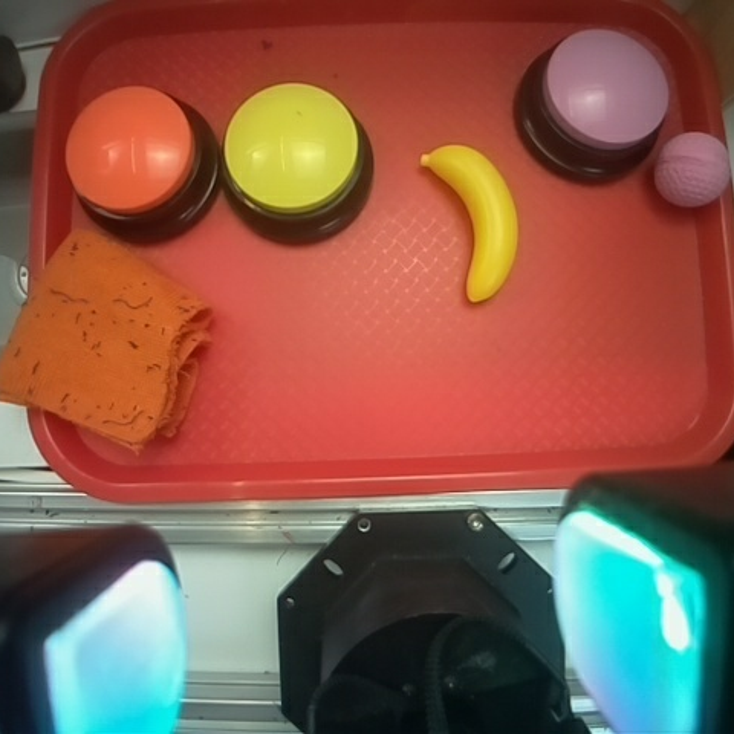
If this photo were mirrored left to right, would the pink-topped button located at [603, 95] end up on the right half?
no
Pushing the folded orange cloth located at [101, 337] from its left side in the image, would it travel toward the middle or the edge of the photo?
the middle
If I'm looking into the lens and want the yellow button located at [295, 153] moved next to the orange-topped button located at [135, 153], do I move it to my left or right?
right
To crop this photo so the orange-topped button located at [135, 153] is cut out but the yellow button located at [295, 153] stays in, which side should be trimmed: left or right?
left
